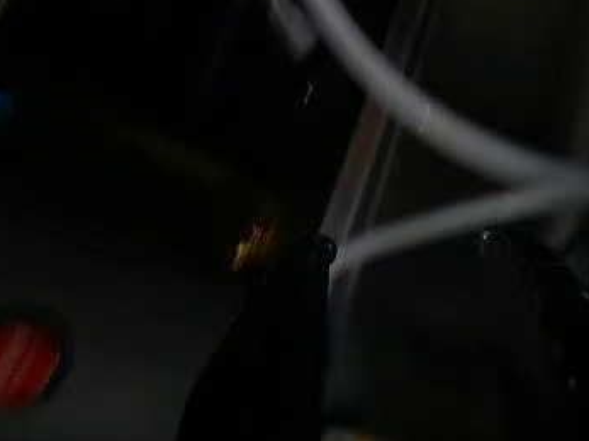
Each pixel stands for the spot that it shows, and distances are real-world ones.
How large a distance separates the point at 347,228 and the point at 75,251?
18.3 cm

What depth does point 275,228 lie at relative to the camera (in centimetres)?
46.1

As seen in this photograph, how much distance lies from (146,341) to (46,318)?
50 millimetres

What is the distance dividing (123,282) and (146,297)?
1.4 centimetres

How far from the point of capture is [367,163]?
46.4 cm

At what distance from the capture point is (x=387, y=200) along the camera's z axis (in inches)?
18.10

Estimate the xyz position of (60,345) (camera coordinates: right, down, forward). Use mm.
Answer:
(-100, 53, 312)

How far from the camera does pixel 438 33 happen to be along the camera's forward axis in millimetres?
479

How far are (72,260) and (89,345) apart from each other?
4.0 cm

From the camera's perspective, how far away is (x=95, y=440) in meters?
0.329

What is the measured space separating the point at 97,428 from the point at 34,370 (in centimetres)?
4.2

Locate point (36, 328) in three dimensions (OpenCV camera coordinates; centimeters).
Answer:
(-10.9, 4.5, 30.7)

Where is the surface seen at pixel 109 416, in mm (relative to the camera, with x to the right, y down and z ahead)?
(-83, 88, 328)

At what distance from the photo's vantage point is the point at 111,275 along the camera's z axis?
340mm

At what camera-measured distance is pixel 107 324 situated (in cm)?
32.9

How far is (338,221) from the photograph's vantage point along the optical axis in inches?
18.06

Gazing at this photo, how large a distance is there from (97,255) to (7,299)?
0.051m

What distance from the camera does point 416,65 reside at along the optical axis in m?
0.469
